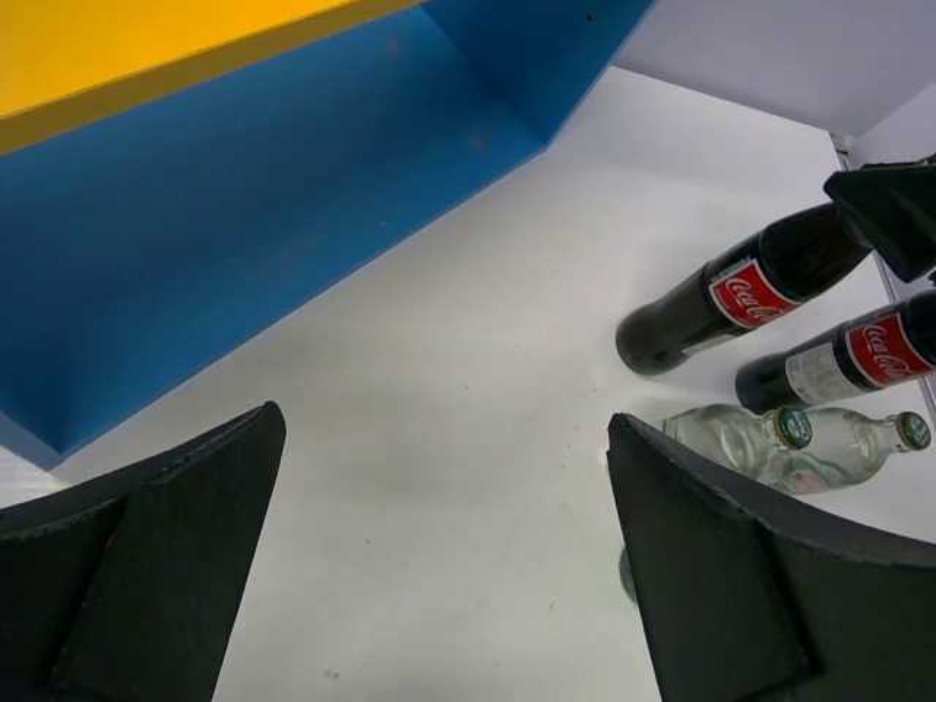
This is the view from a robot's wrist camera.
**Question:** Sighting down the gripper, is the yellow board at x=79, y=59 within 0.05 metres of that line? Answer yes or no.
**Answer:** no

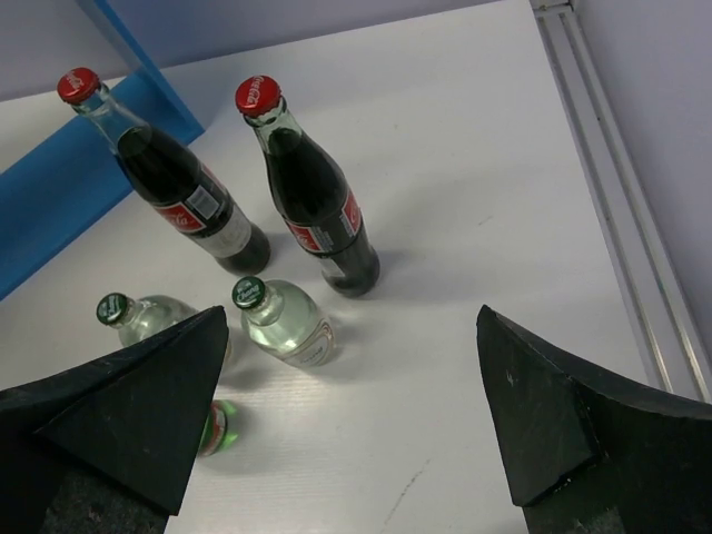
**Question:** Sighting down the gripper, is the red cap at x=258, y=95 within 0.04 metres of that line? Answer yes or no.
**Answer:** no

